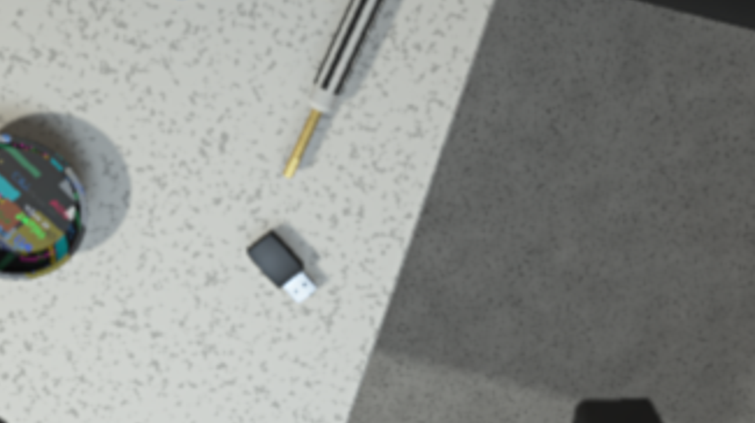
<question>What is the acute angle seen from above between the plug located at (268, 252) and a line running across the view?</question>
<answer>52 deg.</answer>
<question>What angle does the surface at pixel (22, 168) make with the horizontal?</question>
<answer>0 deg.</answer>
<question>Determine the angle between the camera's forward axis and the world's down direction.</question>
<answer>21 deg.</answer>
